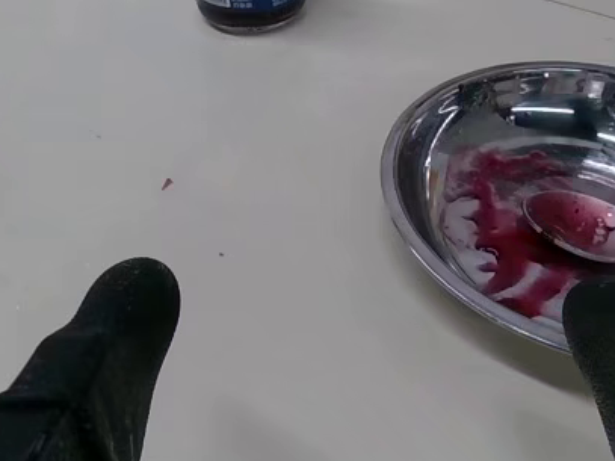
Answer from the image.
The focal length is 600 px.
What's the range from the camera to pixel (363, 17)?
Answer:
12.6 inches.
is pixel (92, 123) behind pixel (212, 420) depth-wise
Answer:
Yes.
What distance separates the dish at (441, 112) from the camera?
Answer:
8.9 inches.
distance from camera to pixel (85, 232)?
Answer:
8.4 inches.
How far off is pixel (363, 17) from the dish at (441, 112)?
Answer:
4.6 inches.
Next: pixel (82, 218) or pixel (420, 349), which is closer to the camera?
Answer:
Pixel (420, 349).
